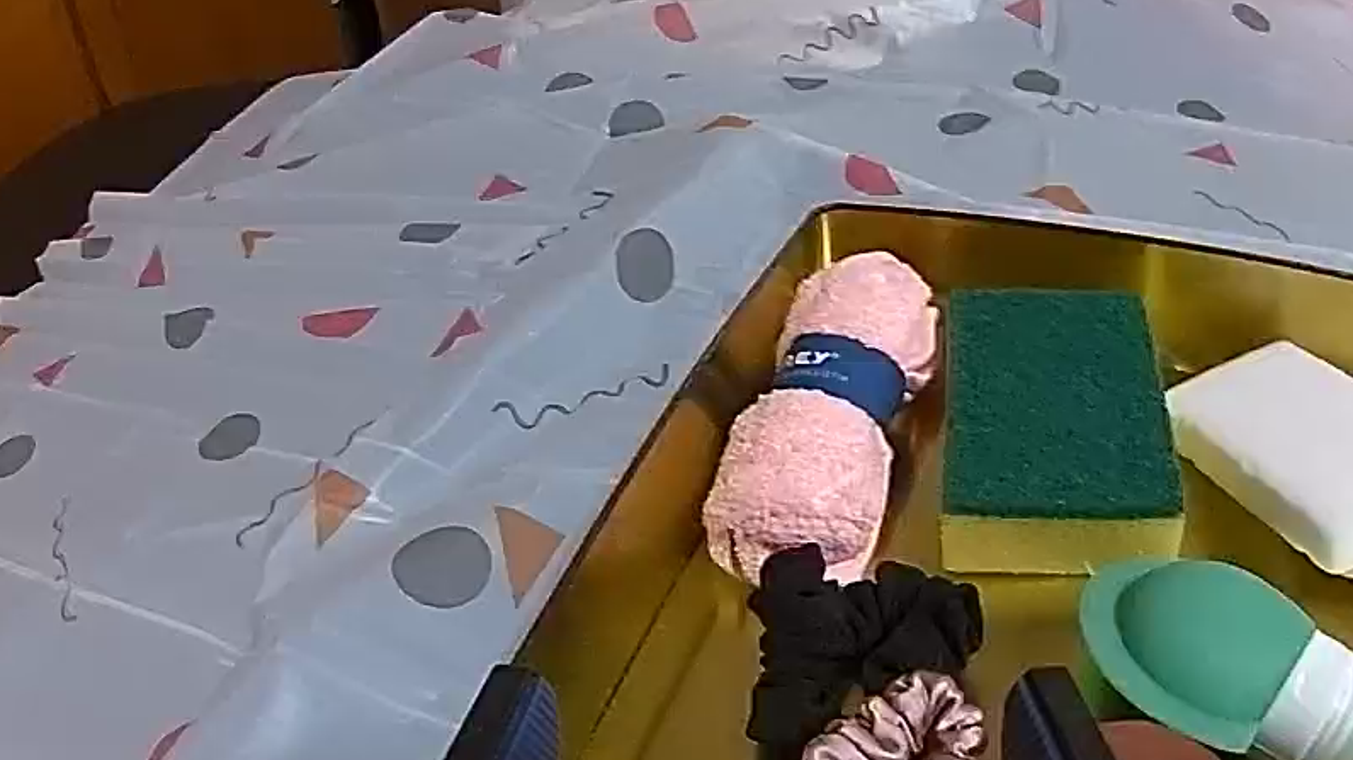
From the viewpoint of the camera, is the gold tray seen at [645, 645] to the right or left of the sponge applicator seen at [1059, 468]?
Left.

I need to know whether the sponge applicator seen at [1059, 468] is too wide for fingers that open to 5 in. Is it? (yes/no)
No.

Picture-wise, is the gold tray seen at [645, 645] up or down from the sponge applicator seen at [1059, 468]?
Down.

